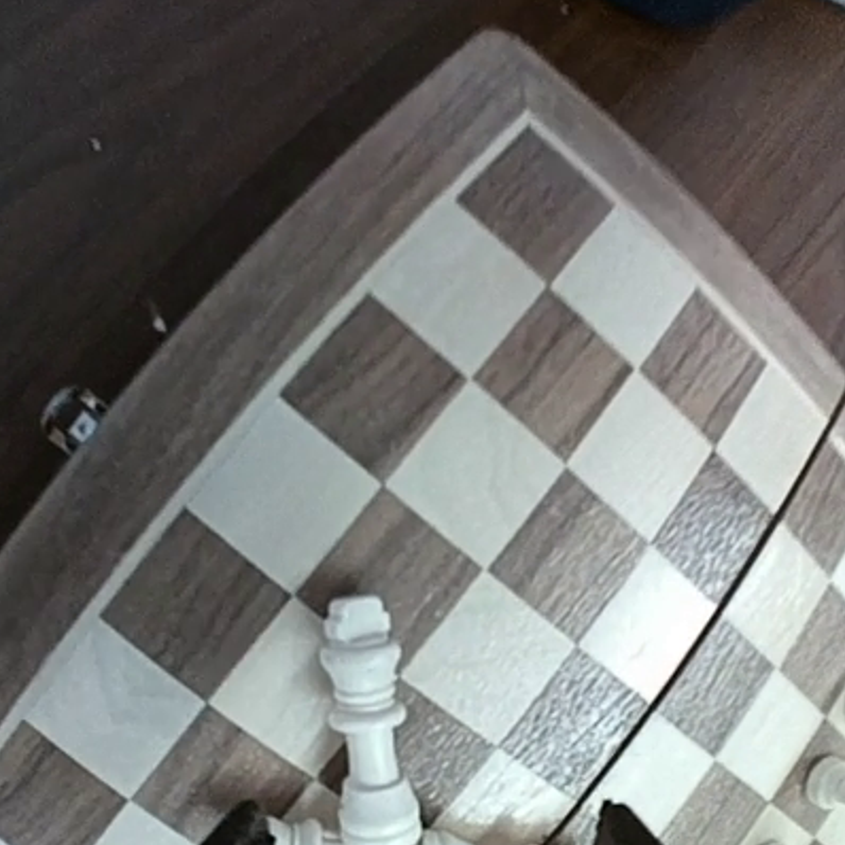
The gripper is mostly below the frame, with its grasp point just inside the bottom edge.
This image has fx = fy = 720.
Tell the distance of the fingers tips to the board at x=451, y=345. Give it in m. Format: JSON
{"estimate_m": 0.103}

